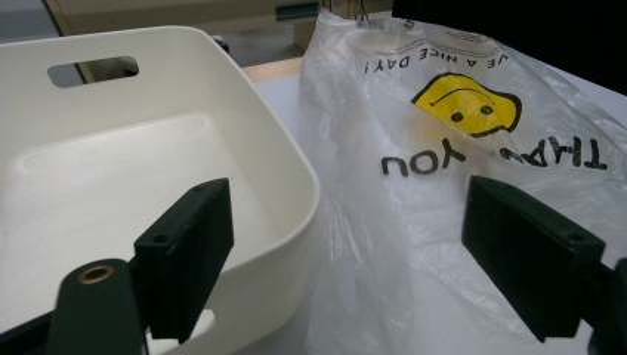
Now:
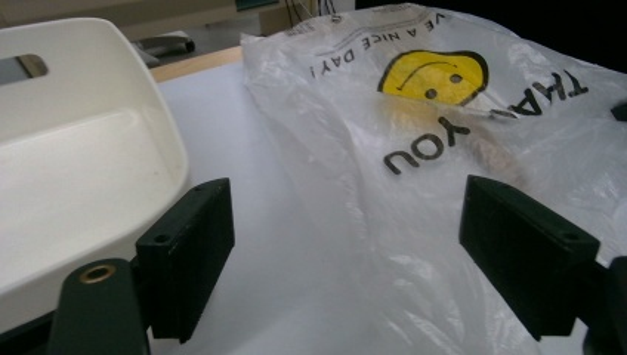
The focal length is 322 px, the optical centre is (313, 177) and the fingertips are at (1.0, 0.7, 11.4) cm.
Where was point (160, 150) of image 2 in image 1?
[234, 154]
